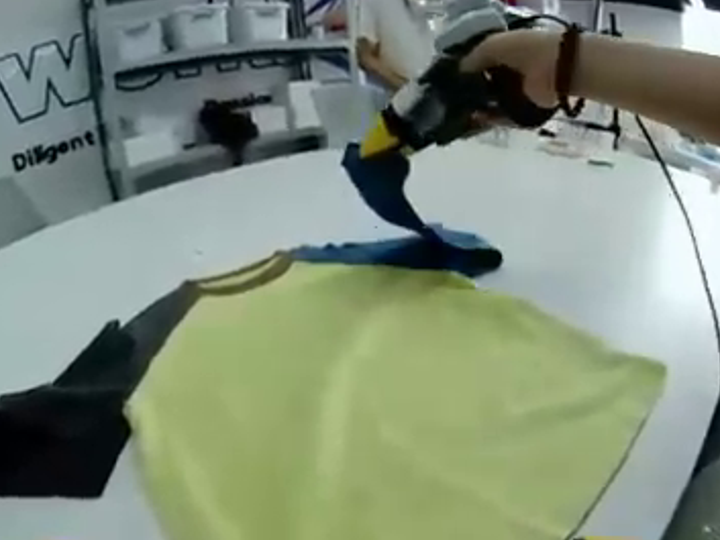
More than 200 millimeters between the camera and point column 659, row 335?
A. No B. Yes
B.
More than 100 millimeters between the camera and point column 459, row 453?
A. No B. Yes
B.
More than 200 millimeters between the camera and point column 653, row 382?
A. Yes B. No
A.
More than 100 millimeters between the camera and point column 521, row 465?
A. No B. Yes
B.
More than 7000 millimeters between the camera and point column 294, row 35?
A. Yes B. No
B.
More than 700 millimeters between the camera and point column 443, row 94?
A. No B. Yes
A.
